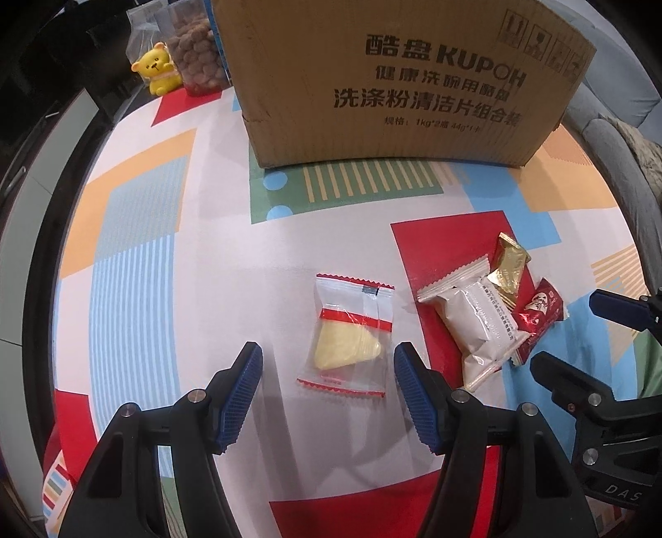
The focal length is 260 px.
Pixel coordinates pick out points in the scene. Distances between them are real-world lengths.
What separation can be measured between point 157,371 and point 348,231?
0.149m

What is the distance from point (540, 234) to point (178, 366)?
274mm

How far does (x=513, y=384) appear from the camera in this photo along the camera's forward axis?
0.383 feet

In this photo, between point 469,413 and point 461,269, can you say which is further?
point 461,269

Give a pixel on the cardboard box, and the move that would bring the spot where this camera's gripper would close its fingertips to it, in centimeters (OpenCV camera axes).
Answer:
(397, 83), offset (3.7, -14.0, -2.9)

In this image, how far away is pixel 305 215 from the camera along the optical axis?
0.507 feet

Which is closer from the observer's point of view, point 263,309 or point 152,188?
point 263,309

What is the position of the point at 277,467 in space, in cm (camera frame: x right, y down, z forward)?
(-2.8, 10.1, 10.9)

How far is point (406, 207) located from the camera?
0.155 meters

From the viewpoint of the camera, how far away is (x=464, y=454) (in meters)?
0.049

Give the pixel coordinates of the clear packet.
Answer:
(350, 331)

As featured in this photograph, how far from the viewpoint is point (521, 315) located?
4.60 inches

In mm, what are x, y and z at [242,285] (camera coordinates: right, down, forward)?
(-49, 2, 141)

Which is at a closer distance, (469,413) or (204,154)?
(469,413)

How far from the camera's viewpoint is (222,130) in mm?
188

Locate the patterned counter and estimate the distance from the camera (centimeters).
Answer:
(137, 265), 14.9 centimeters

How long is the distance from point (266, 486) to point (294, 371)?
0.072 m

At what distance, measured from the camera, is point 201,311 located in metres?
0.137

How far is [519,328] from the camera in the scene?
0.114 m

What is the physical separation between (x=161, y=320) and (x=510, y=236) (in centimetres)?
24.0
